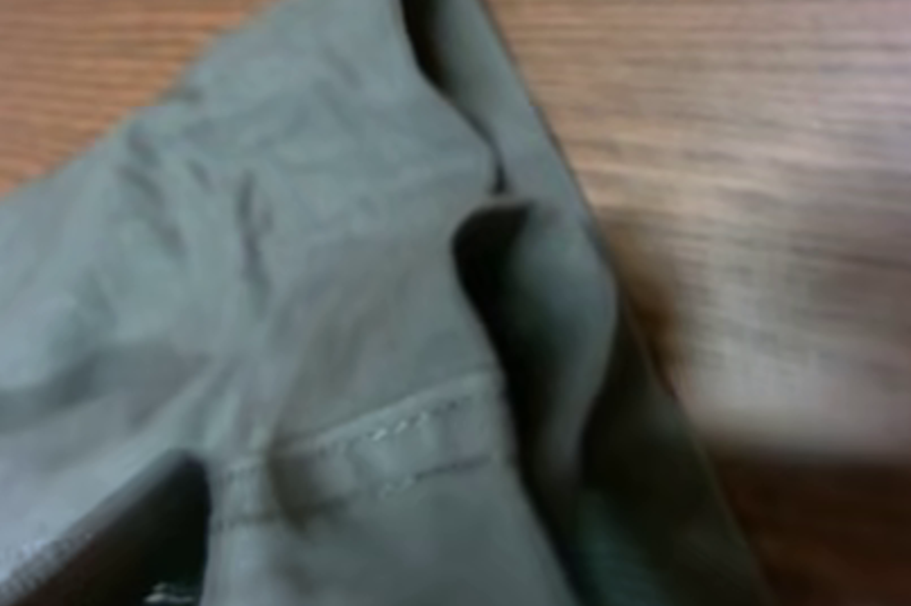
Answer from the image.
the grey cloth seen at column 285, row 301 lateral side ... Left.
